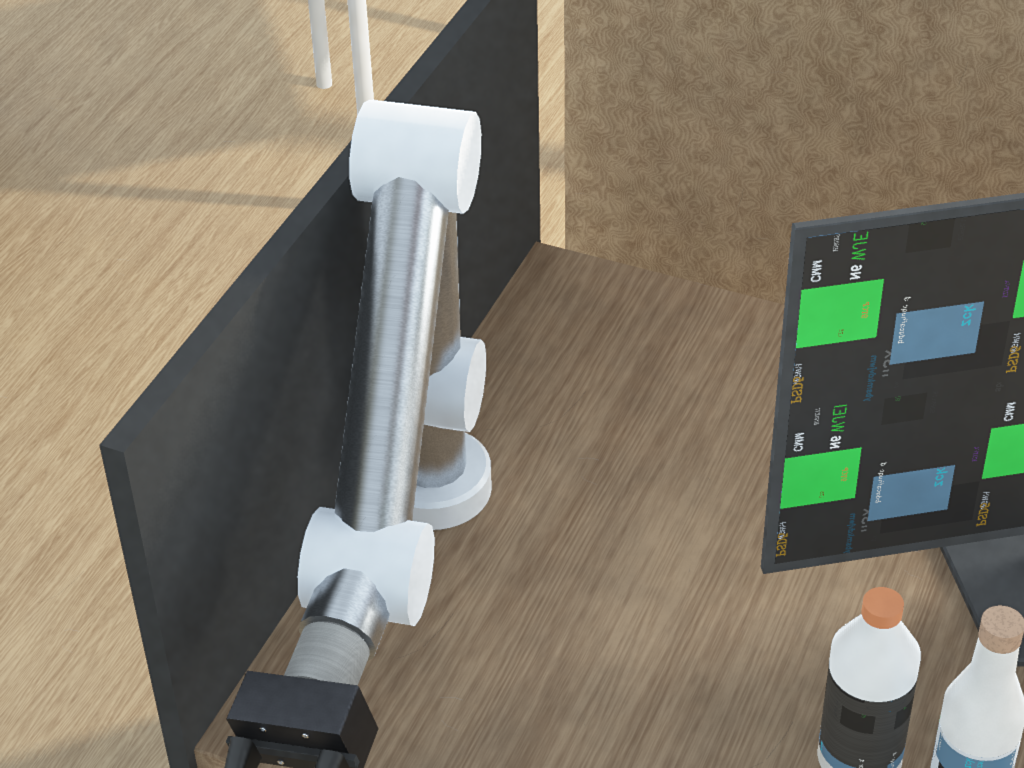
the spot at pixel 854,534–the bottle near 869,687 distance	0.2 meters
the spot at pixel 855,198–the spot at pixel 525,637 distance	0.6 meters
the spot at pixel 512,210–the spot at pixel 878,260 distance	0.6 meters
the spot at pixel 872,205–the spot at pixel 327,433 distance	0.7 meters
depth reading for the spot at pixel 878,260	1.5 meters
